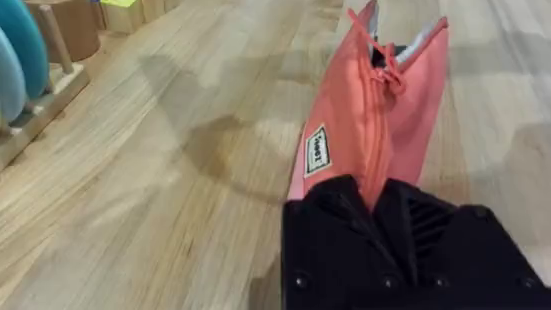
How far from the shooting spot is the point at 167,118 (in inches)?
12.13

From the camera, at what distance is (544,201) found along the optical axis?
295 millimetres

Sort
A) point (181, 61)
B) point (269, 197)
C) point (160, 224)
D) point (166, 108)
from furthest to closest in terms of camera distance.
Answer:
point (181, 61) > point (166, 108) > point (269, 197) > point (160, 224)

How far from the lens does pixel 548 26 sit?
20.83 inches

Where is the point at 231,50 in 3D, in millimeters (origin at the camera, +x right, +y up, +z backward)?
(-47, 111, -390)

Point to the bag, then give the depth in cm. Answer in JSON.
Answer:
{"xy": [359, 124], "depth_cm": 20.4}

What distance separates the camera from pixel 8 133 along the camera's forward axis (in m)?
0.26

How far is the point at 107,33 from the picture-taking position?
0.38m

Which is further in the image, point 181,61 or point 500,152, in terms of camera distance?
point 181,61

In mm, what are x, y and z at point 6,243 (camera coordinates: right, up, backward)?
(-162, -53, -218)

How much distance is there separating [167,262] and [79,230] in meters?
0.06

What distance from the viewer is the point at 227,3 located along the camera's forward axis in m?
0.46

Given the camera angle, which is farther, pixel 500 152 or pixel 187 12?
pixel 187 12

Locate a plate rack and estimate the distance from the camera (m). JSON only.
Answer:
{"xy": [20, 139], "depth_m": 0.261}

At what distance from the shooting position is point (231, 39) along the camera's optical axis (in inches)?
15.89

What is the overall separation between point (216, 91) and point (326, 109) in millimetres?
138

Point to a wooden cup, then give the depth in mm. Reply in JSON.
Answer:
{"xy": [68, 14], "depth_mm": 316}

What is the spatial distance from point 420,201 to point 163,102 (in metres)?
0.24

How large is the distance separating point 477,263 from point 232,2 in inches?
17.11

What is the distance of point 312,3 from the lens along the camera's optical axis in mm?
488
